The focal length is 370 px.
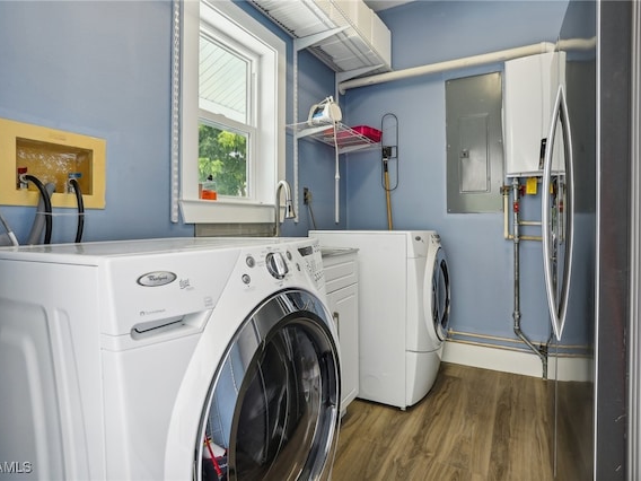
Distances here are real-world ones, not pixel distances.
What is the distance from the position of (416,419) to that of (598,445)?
1.34m

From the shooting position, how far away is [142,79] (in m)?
1.53

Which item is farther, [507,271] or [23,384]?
[507,271]

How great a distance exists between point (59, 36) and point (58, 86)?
0.56 feet

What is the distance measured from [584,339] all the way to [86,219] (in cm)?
158

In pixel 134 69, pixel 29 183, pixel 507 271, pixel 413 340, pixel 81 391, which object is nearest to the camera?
pixel 81 391

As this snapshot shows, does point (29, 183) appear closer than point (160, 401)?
No

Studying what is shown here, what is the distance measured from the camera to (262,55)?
2369 mm

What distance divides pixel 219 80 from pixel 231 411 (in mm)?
1974

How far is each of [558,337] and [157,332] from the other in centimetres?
123

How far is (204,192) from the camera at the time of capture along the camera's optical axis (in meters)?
1.89

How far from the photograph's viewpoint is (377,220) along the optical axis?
3.09 meters

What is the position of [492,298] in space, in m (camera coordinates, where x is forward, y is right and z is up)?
(2.69, 1.25, -0.42)

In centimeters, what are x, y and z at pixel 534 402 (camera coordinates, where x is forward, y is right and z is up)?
(217, 125, -95)

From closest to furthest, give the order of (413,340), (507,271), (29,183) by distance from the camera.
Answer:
(29,183), (413,340), (507,271)

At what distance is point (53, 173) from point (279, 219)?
1138 mm

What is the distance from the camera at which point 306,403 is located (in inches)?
44.4

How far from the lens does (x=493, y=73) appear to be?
2.65 meters

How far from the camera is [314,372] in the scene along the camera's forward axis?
1137 mm

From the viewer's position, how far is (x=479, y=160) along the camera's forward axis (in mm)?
2704

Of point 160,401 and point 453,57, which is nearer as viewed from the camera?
point 160,401

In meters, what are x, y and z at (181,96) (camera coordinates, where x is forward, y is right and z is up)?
(1.69, -0.64, 0.66)

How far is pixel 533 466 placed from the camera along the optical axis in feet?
5.25
